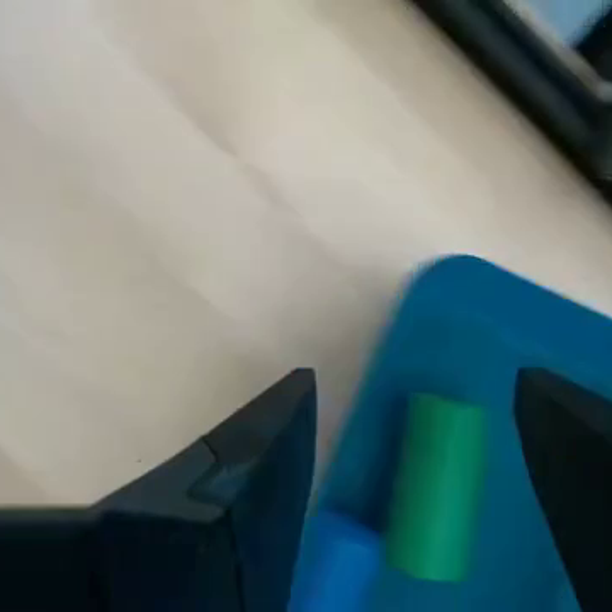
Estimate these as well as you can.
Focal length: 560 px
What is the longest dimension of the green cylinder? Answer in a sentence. The object referred to as the green cylinder is roughly 63 mm long.
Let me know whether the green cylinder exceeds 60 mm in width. no
